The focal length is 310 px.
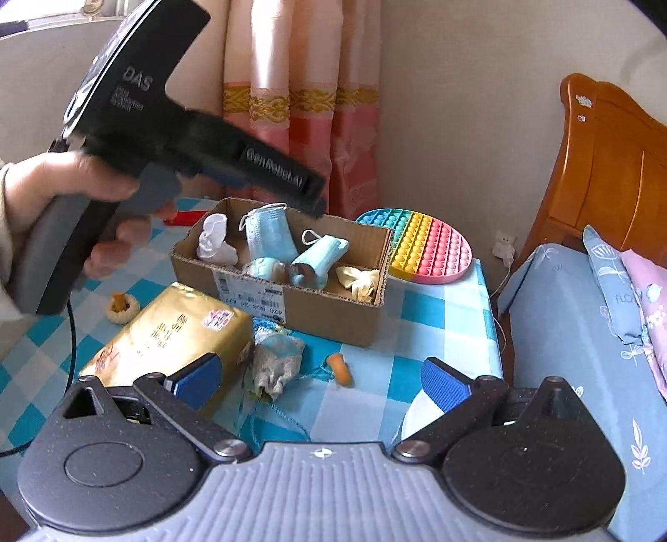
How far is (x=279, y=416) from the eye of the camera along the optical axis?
250 mm

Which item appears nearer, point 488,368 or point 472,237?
point 488,368

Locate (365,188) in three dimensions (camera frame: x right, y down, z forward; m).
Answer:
(0.143, -0.343, 1.037)

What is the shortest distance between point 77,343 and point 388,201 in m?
1.09

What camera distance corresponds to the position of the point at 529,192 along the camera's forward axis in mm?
931

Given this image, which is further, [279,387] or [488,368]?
[488,368]

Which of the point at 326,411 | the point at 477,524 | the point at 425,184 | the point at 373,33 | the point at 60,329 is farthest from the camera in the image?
the point at 425,184

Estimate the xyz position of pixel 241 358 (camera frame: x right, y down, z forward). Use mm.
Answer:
(-74, 64, 266)

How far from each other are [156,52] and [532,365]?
0.95 meters

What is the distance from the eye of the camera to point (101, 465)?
41mm

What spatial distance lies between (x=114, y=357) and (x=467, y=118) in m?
1.13

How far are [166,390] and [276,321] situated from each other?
0.803 feet

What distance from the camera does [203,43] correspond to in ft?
1.40

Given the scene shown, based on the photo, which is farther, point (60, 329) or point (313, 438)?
point (60, 329)

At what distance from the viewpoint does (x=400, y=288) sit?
0.40 metres

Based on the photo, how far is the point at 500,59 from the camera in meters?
0.69

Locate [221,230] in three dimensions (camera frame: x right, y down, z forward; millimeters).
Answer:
(-112, -61, 322)

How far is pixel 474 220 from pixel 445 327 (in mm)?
903

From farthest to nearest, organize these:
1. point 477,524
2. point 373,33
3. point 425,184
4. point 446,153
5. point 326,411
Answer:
1. point 425,184
2. point 446,153
3. point 373,33
4. point 326,411
5. point 477,524

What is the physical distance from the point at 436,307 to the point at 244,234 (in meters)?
0.28

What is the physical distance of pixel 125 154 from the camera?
0.12 meters

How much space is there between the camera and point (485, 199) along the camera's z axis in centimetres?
101.6

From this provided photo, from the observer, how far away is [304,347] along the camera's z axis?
303 mm
